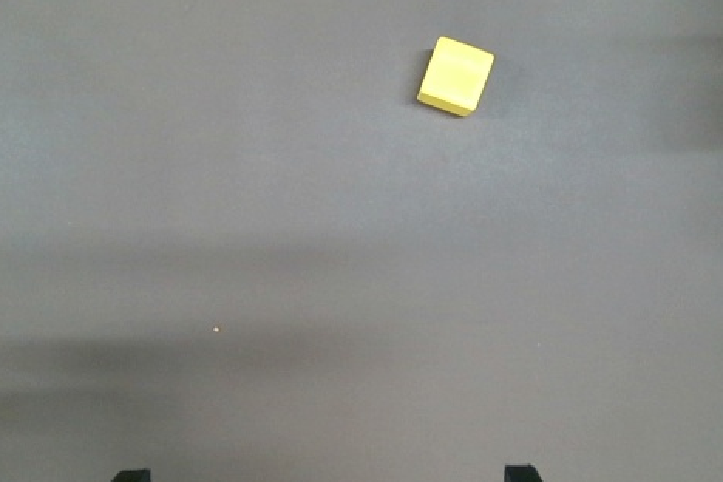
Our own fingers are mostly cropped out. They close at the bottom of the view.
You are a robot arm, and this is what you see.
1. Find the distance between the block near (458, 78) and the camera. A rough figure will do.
roughly 51 cm
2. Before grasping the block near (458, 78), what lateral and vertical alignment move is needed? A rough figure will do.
right 9 cm and up 17 cm
